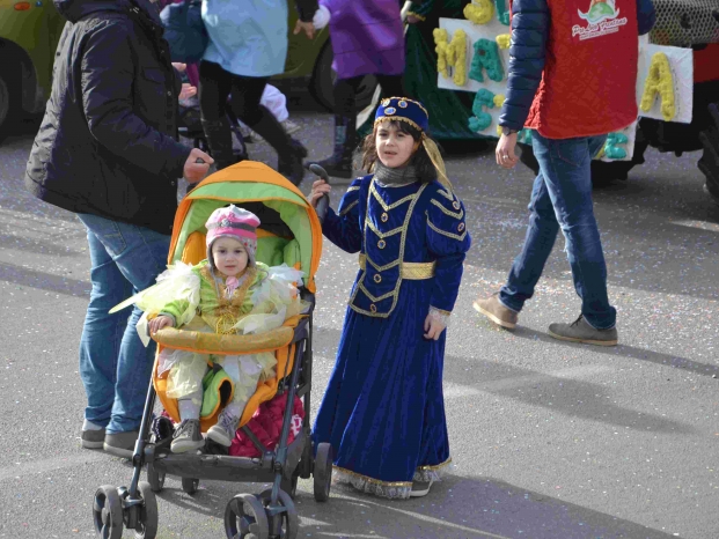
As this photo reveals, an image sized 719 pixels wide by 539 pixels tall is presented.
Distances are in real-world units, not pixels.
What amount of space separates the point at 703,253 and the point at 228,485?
6296 mm

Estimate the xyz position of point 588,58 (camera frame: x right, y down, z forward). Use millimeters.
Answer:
(1111, -1024, 10916)

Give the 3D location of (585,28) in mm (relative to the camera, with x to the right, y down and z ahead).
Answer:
(1085, -1160, 10831)

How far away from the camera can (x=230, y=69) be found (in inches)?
606

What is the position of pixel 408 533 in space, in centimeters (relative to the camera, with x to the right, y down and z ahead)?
(17, 92, 781)

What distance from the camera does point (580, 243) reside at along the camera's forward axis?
11.1m

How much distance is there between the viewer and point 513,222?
1539 centimetres

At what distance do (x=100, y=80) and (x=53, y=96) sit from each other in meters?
0.59

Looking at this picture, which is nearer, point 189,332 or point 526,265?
point 189,332

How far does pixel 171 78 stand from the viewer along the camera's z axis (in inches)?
341

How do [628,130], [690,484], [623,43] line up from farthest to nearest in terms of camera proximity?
1. [628,130]
2. [623,43]
3. [690,484]

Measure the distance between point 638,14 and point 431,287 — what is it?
11.5 feet

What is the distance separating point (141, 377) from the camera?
863 cm

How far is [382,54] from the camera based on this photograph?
16.6 meters

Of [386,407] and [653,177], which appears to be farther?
[653,177]

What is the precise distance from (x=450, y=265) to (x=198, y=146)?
33.0 feet

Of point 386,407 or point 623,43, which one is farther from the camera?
point 623,43

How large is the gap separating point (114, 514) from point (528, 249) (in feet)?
15.7

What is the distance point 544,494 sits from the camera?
8413 mm

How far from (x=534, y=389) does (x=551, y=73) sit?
5.42ft

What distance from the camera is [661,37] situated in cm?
1390

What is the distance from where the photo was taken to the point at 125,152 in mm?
8118

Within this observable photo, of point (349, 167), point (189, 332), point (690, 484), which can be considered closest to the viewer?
point (189, 332)
